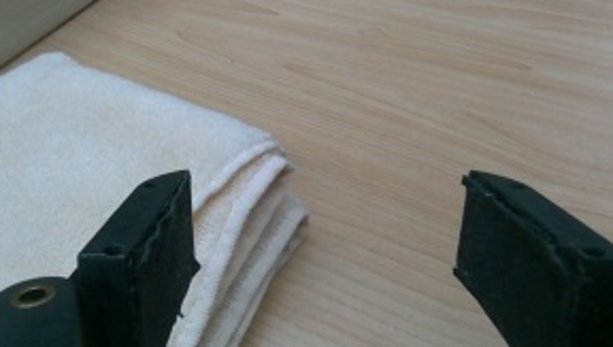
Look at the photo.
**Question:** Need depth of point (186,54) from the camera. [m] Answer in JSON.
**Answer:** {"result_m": 0.310}

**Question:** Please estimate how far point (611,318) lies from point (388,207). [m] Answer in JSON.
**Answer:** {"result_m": 0.153}

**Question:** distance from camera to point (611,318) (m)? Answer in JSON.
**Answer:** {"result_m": 0.069}

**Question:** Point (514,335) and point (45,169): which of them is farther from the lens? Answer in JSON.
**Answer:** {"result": "point (45,169)"}

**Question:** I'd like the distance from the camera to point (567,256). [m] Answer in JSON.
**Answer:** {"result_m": 0.070}

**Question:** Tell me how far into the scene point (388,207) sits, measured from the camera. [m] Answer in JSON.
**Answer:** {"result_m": 0.221}

